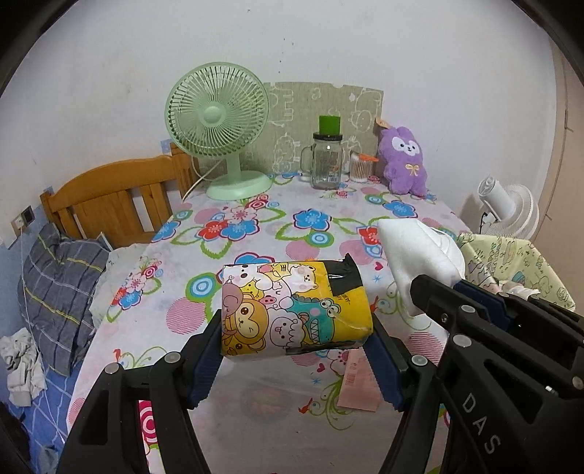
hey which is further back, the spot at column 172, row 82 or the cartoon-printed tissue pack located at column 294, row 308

the spot at column 172, row 82

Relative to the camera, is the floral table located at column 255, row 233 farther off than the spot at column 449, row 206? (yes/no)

no

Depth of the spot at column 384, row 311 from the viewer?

10.1 inches

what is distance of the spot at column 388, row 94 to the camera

19.5 inches

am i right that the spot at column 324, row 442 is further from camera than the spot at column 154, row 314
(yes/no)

no

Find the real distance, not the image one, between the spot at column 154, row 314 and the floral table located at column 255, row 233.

8.6 inches

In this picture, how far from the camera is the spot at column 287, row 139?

23.3 inches

